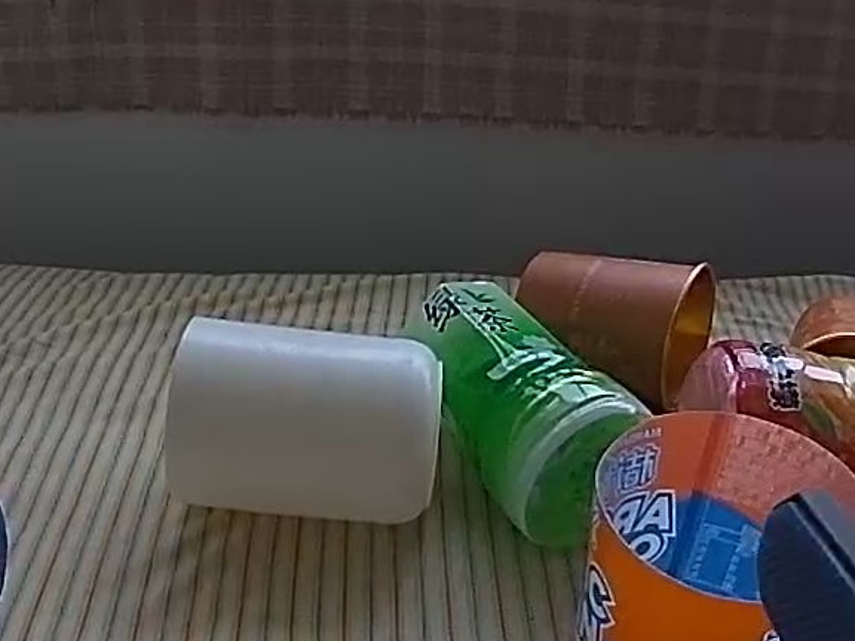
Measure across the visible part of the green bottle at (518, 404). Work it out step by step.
Physical size: about 5.6 cm
Edges: (473, 460), (566, 346)
Size in the image = sqrt((566 - 473)^2 + (460 - 346)^2) = 147 px
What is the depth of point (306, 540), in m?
0.333
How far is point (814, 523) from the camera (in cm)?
9.3
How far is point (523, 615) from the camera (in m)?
0.302
